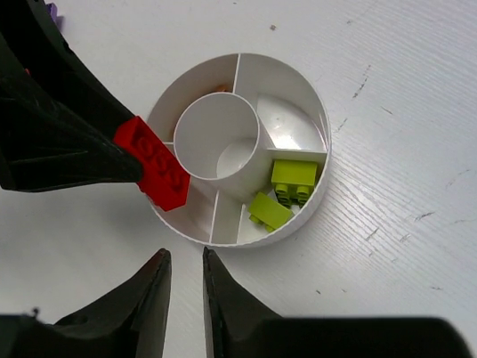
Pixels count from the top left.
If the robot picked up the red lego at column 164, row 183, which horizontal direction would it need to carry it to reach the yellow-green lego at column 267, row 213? Right
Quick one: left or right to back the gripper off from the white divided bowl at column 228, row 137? Left
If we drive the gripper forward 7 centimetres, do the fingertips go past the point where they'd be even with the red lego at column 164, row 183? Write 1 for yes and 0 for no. 0
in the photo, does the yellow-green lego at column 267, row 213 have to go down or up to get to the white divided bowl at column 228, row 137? Up
